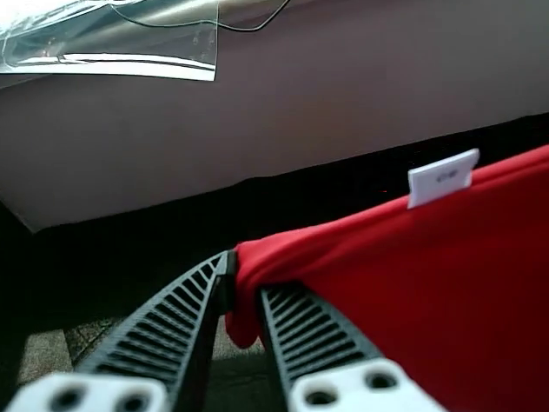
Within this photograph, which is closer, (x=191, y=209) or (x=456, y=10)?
(x=456, y=10)

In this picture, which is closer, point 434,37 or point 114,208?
point 434,37

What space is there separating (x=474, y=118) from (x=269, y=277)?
1.753 feet

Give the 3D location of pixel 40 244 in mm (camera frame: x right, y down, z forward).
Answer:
(-376, 62, 631)

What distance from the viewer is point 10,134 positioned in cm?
52.7

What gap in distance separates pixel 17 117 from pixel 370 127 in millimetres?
470

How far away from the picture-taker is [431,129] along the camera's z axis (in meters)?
0.56

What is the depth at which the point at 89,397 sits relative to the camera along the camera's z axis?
0.07 m

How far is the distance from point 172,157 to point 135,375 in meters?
0.52

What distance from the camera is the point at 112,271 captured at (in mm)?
559

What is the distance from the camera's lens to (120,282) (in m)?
0.54

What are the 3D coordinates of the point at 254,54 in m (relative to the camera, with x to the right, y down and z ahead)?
(-0.023, -0.179, 0.466)

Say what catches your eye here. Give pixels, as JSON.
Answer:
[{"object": "white label", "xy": [442, 177]}]

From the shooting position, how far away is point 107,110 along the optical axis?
0.51 meters

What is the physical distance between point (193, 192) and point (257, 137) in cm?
14.9

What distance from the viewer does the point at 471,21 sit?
1.490 ft

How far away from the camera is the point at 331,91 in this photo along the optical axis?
1.666 ft
